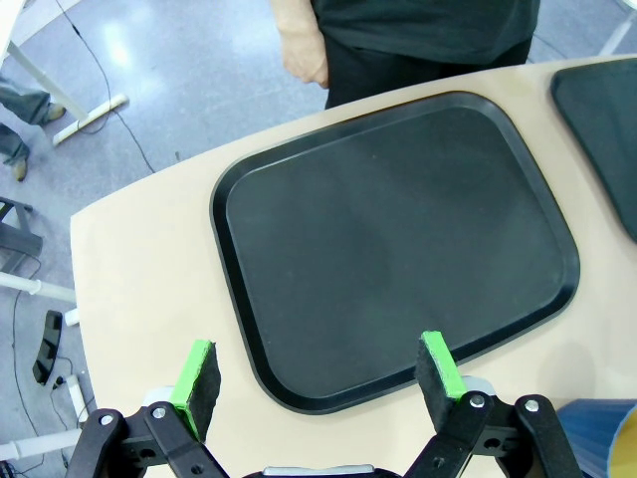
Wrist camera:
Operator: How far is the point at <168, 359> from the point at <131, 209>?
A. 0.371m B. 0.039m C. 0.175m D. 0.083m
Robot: C
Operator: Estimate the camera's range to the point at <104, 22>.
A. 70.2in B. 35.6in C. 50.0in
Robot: A
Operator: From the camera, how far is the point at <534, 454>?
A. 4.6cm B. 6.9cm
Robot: B
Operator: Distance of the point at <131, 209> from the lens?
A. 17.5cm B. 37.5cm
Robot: B
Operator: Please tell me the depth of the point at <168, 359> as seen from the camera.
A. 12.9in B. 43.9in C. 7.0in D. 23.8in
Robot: A
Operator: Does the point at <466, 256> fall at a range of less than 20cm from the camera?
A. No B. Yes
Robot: A
